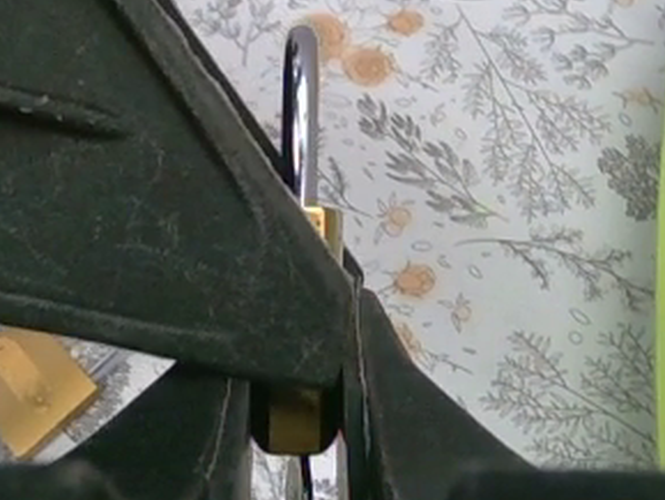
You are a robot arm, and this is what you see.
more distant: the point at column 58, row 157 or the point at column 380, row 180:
the point at column 380, row 180
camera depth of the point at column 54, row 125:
10 cm
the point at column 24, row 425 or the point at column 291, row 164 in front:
the point at column 291, row 164
